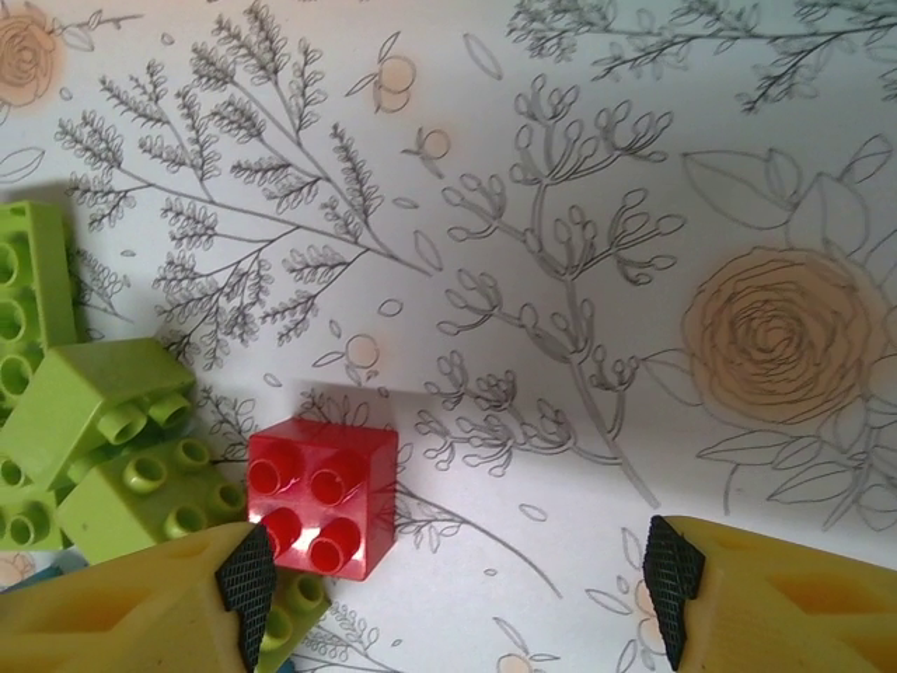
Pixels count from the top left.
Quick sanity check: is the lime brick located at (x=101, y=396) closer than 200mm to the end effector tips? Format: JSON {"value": true}
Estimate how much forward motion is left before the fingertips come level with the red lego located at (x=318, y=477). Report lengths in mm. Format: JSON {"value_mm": 31}
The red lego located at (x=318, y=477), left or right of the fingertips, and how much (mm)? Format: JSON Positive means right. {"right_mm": -32}
